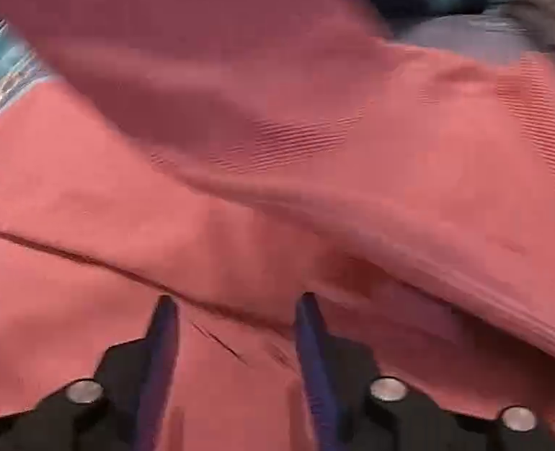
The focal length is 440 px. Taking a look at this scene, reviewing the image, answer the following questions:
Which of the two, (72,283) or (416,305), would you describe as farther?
(72,283)

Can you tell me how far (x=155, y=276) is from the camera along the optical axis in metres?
0.18

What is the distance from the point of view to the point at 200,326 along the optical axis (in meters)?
0.16

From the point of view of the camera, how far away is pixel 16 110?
307mm

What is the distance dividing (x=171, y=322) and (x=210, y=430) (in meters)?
0.05

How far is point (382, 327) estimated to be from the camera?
0.471 feet

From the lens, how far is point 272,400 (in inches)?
5.34

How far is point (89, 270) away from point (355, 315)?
0.12 metres

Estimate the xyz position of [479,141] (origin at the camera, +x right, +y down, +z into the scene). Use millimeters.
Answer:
(92, -36, 182)

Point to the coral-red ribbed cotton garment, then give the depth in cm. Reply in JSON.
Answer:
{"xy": [172, 231], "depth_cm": 19.2}

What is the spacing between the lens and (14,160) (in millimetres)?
262

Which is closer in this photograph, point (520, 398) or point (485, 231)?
point (520, 398)

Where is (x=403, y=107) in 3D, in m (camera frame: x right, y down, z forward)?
(0.062, -0.056, 0.203)

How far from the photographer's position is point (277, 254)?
17.3 centimetres

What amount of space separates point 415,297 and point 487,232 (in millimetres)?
37

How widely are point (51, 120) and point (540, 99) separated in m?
0.31

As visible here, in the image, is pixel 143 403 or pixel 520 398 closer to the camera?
pixel 143 403

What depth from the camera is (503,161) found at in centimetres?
17.2
